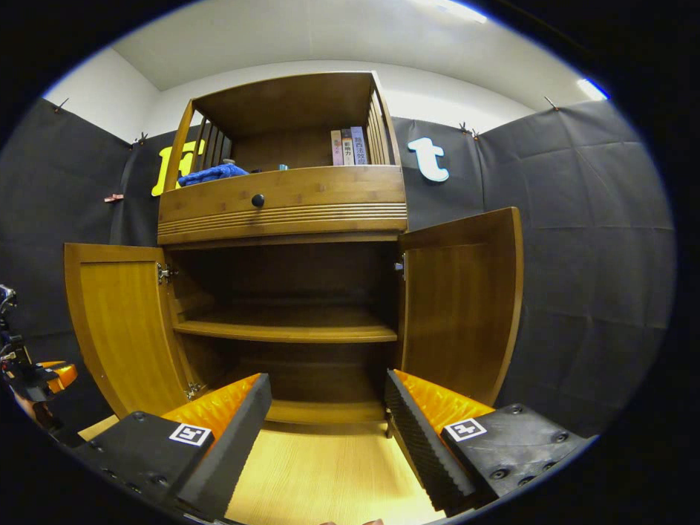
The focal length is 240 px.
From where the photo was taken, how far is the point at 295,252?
832mm

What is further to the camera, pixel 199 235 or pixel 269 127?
pixel 269 127

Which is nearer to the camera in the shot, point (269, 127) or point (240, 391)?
point (240, 391)

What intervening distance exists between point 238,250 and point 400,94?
133.9 centimetres

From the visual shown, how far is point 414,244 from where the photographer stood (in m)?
0.385

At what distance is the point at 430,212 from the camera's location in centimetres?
103.4

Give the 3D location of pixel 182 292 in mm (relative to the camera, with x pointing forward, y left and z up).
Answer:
(503, 435, -89)

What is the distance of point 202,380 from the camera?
0.524 metres

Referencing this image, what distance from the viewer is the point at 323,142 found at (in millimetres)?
823

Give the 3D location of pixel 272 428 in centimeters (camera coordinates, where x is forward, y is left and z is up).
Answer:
(51.0, 21.2, -55.8)

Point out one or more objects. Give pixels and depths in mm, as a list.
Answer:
- tall wooden shoe cabinet (284, 196): 436 mm

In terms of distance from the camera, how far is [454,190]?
3.470ft

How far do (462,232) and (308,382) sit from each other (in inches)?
27.93

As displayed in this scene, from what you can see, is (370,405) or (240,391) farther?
(370,405)

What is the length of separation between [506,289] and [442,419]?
0.485 feet

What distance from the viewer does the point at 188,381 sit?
1.492 ft

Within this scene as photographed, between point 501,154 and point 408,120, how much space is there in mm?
535

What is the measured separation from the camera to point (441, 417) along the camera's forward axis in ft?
0.265
